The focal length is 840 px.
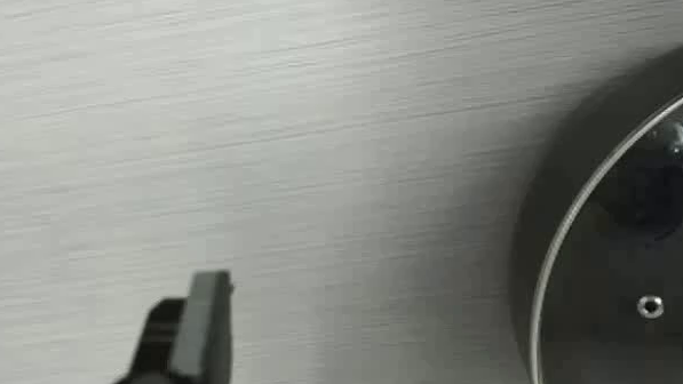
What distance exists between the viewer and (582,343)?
43.3 cm

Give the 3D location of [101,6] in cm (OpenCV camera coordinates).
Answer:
(-13.0, -10.0, 45.0)

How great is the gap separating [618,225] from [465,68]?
112 mm

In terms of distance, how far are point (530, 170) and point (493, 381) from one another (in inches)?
5.00

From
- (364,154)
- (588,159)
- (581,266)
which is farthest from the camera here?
(364,154)

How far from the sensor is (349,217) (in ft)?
1.55

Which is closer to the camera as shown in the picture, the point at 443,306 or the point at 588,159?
the point at 588,159

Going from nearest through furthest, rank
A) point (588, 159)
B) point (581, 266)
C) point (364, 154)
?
point (588, 159) < point (581, 266) < point (364, 154)

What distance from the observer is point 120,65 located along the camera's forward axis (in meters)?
0.46

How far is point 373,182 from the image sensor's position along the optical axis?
465mm

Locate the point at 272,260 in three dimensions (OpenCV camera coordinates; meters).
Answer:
(-0.040, 0.039, 0.481)

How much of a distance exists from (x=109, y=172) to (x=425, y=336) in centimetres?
20.5

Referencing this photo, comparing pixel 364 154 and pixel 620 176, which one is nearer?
pixel 620 176

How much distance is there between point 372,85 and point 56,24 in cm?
17.5

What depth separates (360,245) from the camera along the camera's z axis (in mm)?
475

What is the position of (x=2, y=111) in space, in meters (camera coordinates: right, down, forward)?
(-0.192, -0.046, 0.469)

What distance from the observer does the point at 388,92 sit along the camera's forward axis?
0.45m

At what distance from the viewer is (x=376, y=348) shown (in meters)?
0.49

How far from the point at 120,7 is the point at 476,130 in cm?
20.2

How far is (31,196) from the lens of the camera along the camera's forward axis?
1.581 ft

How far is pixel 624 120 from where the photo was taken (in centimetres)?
36.9

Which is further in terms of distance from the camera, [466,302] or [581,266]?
[466,302]

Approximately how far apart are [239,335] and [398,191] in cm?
13.0
